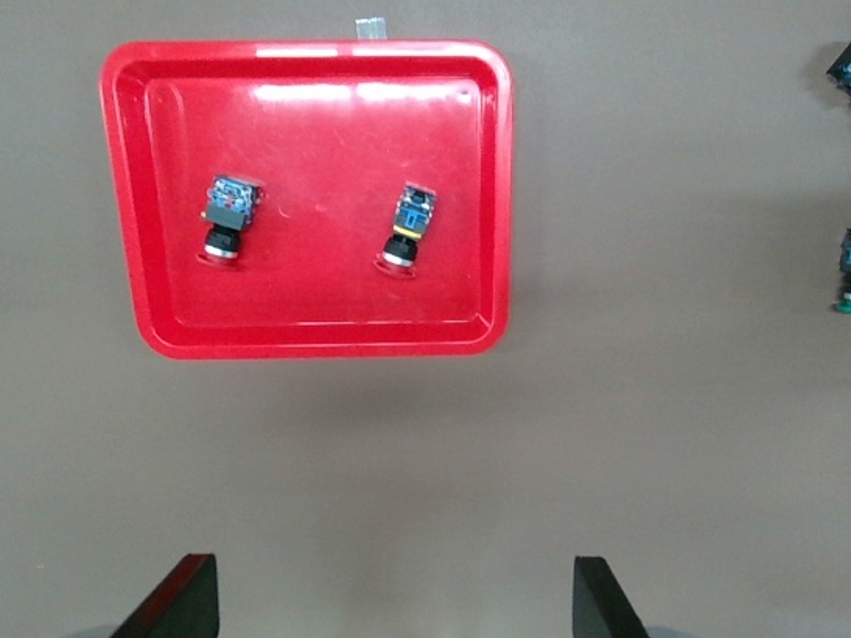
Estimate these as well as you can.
Prompt: Lateral offset, tool tip to the red tray at <307, 329>? Roughly is fine.
Response: 4 inches to the left

Prompt: find the forward offset of the red tray at <307, 329> from the fingertips along the gripper's axis
Roughly is fine.
Response: 16 inches

